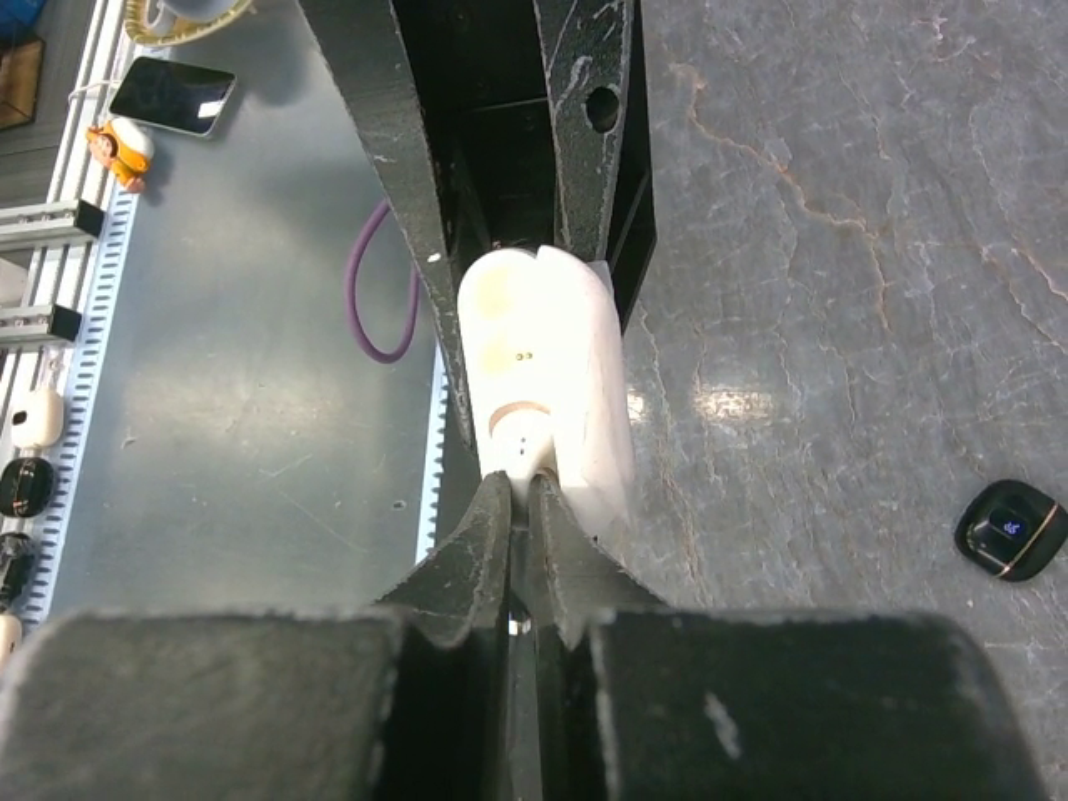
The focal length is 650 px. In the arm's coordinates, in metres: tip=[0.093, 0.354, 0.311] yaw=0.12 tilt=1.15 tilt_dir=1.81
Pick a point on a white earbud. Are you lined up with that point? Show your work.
White earbud: pixel (531, 448)
Where the gripper would land if lowered straight down: (648, 551)
Offset right in the image ≈ 0.003 m
Offset up in the image ≈ 0.009 m
Image right, in the arm's axes = (cos(yaw), sin(yaw)) = (cos(0.12), sin(0.12)) = (0.993, 0.120)
Image up, in the arm's axes = (-sin(yaw), cos(yaw)) = (-0.120, 0.993)
Move = offset right × image right + offset up × image up = 0.003 × (0.993, 0.120) + 0.009 × (-0.120, 0.993) = (0.002, 0.009) m
New position = tip + move = (0.093, 0.354) + (0.002, 0.009) = (0.095, 0.363) m
Length of the move = √(0.002² + 0.009²) = 0.009 m
Lined up (within 0.02 m)? 0.009 < 0.02, so yes
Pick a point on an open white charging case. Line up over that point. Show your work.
Open white charging case: pixel (543, 367)
Where the gripper would land if lowered straight down: (648, 551)
Offset right in the image ≈ 0.008 m, ignoring height (the point only appears left of the landing spot because of the viewpoint)
Offset up in the image ≈ 0.025 m
Image right, in the arm's axes = (cos(yaw), sin(yaw)) = (cos(0.12), sin(0.12)) = (0.993, 0.120)
Image up, in the arm's axes = (-sin(yaw), cos(yaw)) = (-0.120, 0.993)
Move = offset right × image right + offset up × image up = 0.008 × (0.993, 0.120) + 0.025 × (-0.120, 0.993) = (0.005, 0.026) m
New position = tip + move = (0.093, 0.354) + (0.005, 0.026) = (0.098, 0.380) m
Length of the move = √(0.005² + 0.026²) = 0.026 m
Already lined up (within 0.02 m)? 0.026 ≥ 0.02, so no
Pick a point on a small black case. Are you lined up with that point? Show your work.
Small black case: pixel (1010, 528)
Where the gripper would land if lowered straight down: (648, 551)
Offset right in the image ≈ 0.199 m
Offset up in the image ≈ 0.005 m
Image right, in the arm's axes = (cos(yaw), sin(yaw)) = (cos(0.12), sin(0.12)) = (0.993, 0.120)
Image up, in the arm's axes = (-sin(yaw), cos(yaw)) = (-0.120, 0.993)
Move = offset right × image right + offset up × image up = 0.199 × (0.993, 0.120) + 0.005 × (-0.120, 0.993) = (0.197, 0.029) m
New position = tip + move = (0.093, 0.354) + (0.197, 0.029) = (0.290, 0.383) m
Length of the move = √(0.197² + 0.029²) = 0.199 m
Lined up (within 0.02 m)? 0.199 ≥ 0.02, so no
